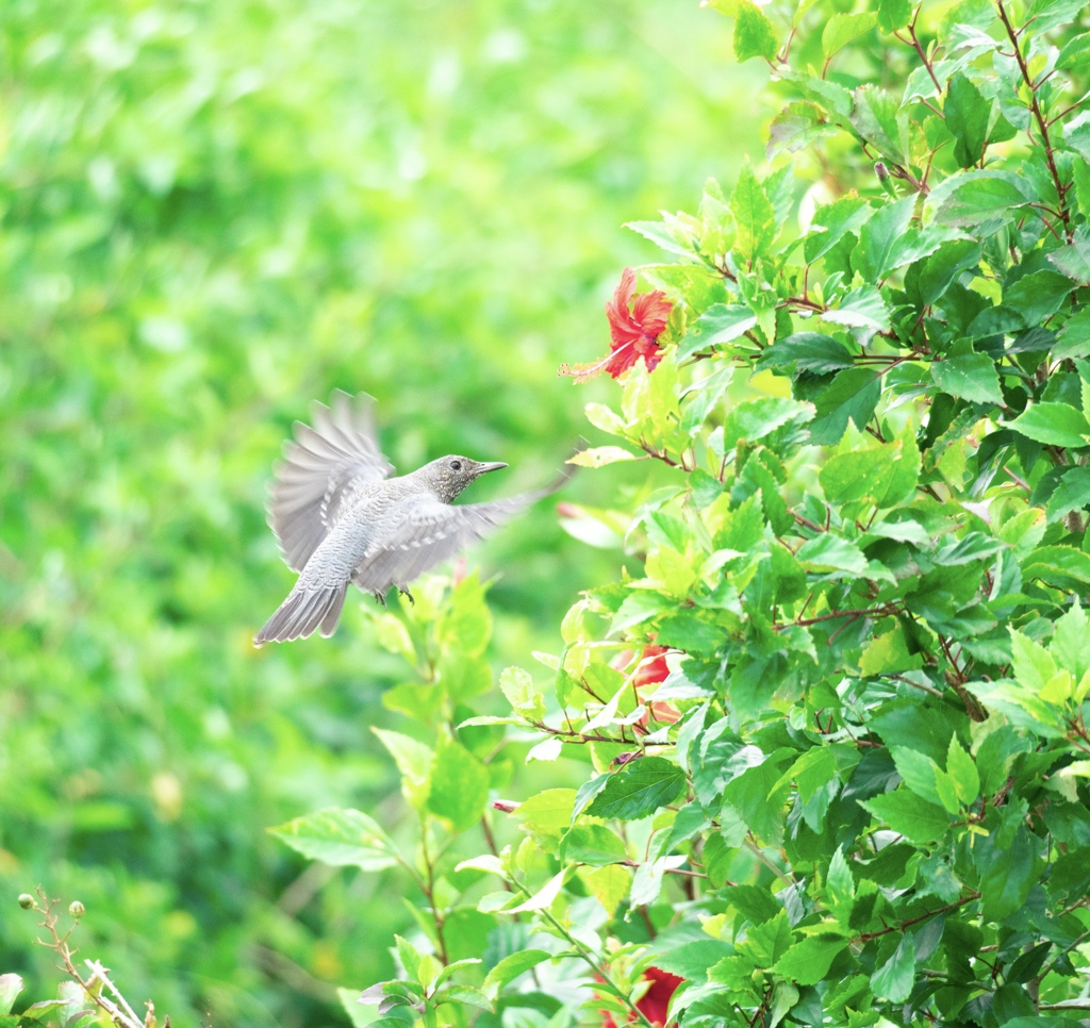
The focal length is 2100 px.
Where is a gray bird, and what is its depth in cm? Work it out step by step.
Location: (365, 516)
Edge pixels: (254, 640), (500, 463)
Size in pixels = √((500 − 254)² + (640 − 463)²) = 303 px
True size ≈ 19.6 cm
Distance from the camera = focal length × true size / size in pixels = 2100 × 19.6 / 303 = 135.8 cm
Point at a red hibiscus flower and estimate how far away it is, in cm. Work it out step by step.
Location: (629, 331)
Edge pixels: (584, 381), (657, 289)
Size in pixels = √((657 − 584)² + (381 − 289)²) = 117 px
True size ≈ 6.0 cm
Distance from the camera = focal length × true size / size in pixels = 2100 × 6.0 / 117 = 107.7 cm
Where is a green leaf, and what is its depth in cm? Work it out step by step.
Location: (341, 840)
Edge pixels: (269, 829), (396, 850)
Size in pixels = √((396 − 269)² + (850 − 829)²) = 129 px
True size ≈ 7.4 cm
Distance from the camera = focal length × true size / size in pixels = 2100 × 7.4 / 129 = 120.5 cm
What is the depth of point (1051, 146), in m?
1.036
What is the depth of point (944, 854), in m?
0.960
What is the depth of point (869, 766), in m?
0.989
